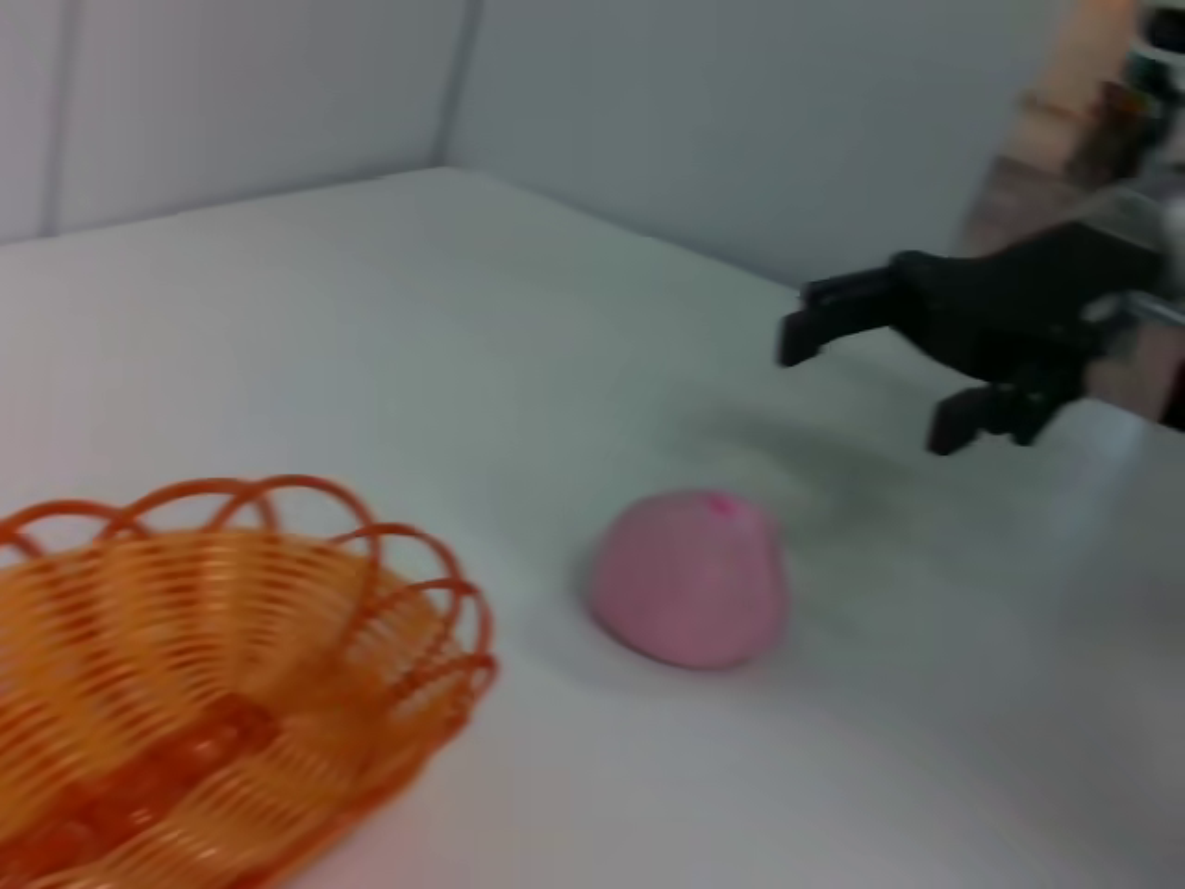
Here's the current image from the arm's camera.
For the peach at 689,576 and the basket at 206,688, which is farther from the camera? The peach.
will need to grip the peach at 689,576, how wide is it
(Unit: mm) 61 millimeters.
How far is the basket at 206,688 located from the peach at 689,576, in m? 0.136 meters.
